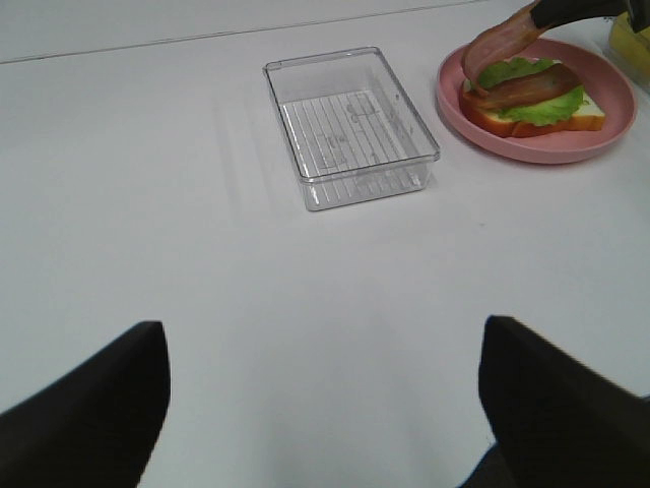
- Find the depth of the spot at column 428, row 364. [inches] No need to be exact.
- Approximately 15 in.
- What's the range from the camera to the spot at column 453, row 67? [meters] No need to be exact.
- The depth is 0.60 m.
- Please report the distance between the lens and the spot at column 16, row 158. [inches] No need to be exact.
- Somewhere near 21 in.
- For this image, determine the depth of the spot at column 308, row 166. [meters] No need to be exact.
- Its depth is about 0.52 m.
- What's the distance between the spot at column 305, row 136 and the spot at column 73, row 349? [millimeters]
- I get 301 mm.
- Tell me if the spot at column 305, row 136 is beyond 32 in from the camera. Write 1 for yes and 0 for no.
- 0
